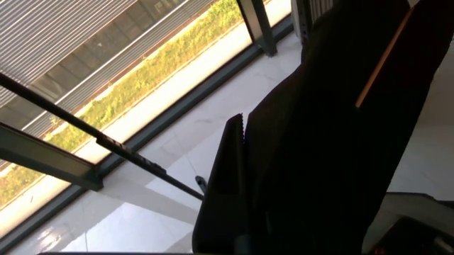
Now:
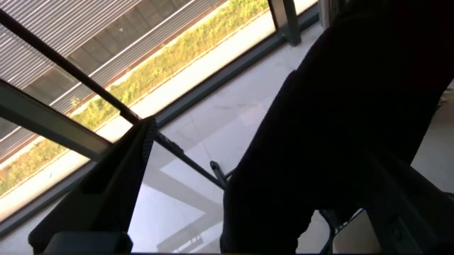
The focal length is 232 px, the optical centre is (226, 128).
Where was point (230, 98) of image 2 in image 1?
[212, 111]
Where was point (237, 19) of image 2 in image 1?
[217, 29]
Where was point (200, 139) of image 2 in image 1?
[184, 154]
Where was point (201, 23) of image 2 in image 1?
[181, 34]
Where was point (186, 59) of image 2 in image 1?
[168, 71]
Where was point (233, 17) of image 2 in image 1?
[212, 27]
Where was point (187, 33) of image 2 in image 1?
[168, 45]
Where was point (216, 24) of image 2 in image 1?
[195, 34]
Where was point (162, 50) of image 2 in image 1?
[143, 63]
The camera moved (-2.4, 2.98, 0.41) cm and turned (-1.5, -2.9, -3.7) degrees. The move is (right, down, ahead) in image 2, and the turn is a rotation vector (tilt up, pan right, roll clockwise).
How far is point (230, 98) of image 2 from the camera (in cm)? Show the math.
Same point in image 1: (212, 111)
Lens distortion: small
With the camera's turn undone = (212, 111) rotated by (1.5, 2.9, 3.7) degrees = (225, 104)
Shift in y = 104 - 98 = 6 px, too small to triangulate
Depth ≈ 111.0 cm
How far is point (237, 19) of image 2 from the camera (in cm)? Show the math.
Same point in image 1: (217, 29)
Lens distortion: small
With the camera's turn undone = (217, 29) rotated by (1.5, 2.9, 3.7) degrees = (235, 22)
Shift in y = 22 - 19 = 3 px, too small to triangulate
Depth ≈ 280.8 cm
